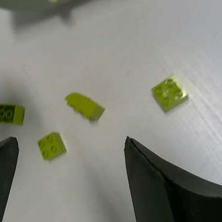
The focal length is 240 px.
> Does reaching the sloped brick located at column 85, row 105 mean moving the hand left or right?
Right.
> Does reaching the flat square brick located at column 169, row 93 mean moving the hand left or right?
Right.
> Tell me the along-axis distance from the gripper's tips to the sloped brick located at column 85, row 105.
13 cm.
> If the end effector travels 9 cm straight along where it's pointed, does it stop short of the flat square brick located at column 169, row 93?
Yes.
